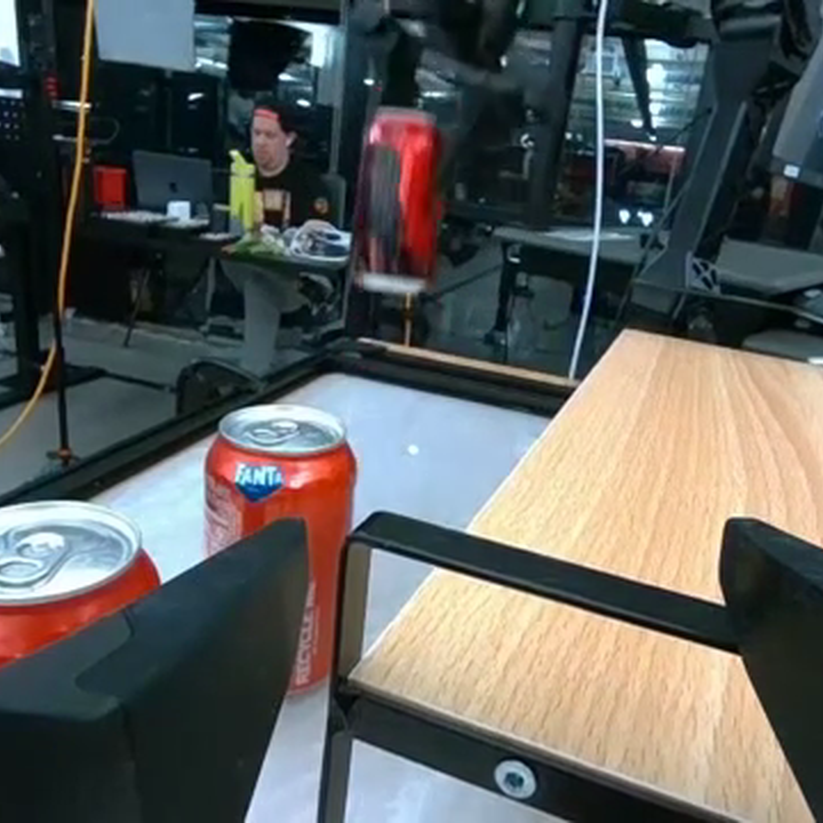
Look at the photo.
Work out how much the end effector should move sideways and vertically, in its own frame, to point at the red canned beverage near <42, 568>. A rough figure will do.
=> Left 12 cm and down 5 cm.
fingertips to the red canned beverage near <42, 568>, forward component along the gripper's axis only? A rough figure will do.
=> 8 cm.
